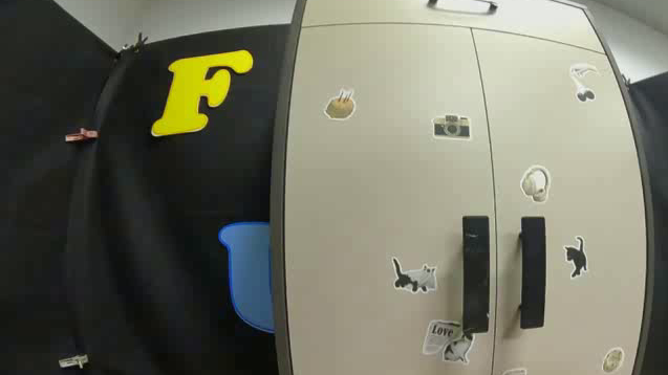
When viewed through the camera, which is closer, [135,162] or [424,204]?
[424,204]

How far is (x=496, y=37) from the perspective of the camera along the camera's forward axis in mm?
441

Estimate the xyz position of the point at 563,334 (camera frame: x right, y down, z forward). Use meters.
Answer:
(0.296, 0.206, 0.318)

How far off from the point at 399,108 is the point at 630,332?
0.491m

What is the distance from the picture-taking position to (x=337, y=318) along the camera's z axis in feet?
1.205

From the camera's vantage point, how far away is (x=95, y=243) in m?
0.764

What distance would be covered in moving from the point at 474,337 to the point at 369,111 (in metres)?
0.350

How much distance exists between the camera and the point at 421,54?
44.1 centimetres

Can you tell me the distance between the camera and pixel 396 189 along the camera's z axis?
39.5cm

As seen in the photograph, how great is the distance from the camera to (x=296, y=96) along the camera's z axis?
0.444 meters

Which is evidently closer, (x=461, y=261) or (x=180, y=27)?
(x=461, y=261)

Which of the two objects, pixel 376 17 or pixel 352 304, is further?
pixel 376 17

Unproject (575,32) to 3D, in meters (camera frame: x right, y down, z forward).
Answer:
(0.405, -0.351, 0.433)

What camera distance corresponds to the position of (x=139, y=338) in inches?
29.03

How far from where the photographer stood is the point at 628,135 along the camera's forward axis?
368 mm

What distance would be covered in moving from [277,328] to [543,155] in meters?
0.428

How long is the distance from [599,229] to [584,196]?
0.057 meters

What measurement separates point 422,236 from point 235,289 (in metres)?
0.589

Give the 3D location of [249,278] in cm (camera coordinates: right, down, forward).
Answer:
(-21.9, 24.9, 79.6)

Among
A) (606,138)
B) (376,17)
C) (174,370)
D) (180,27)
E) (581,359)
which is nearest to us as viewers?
(581,359)

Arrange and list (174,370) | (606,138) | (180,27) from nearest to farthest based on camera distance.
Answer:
(606,138), (174,370), (180,27)

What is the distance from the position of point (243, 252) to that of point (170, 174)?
12.86 inches

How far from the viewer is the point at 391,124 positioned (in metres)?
0.416
